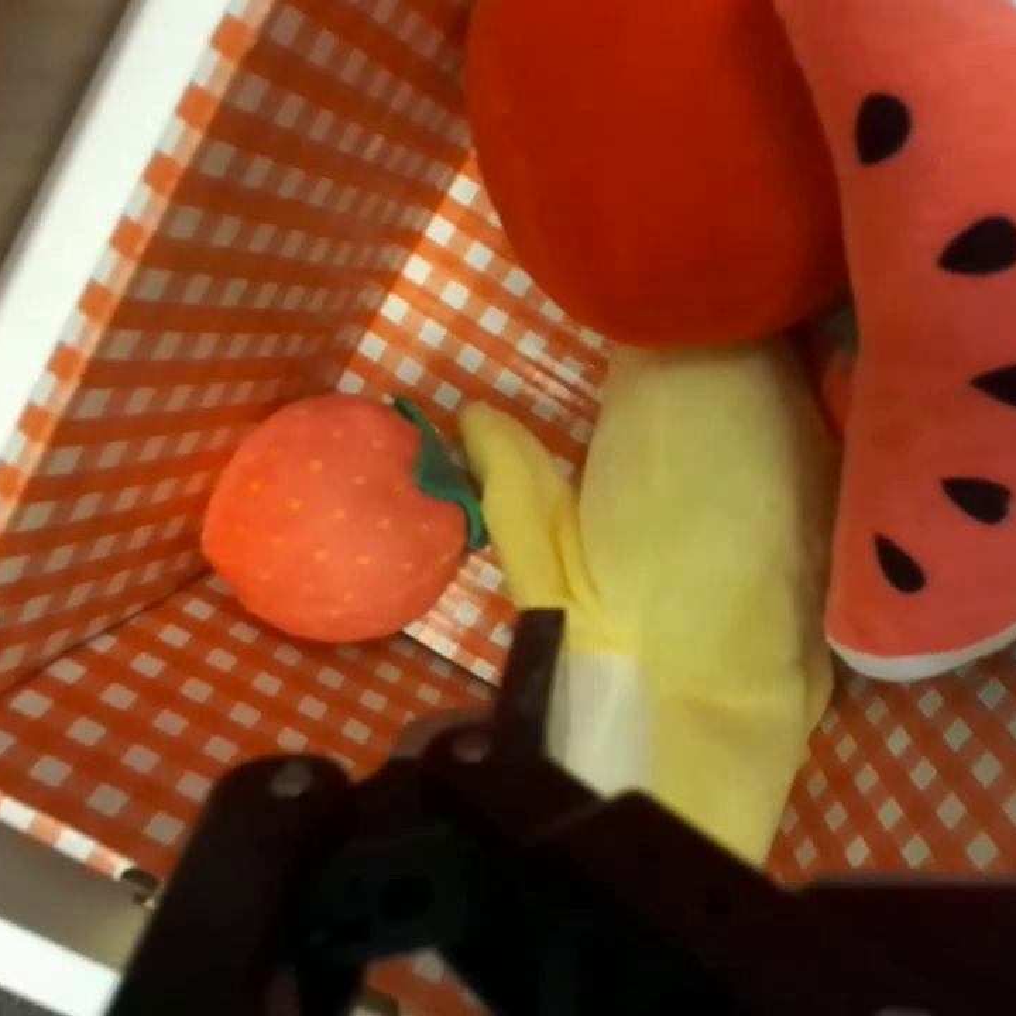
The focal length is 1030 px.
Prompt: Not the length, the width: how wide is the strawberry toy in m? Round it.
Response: 0.05 m.

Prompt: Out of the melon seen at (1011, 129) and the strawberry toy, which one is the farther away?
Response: The strawberry toy.

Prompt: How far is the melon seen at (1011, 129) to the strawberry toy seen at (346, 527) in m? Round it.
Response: 0.14 m.

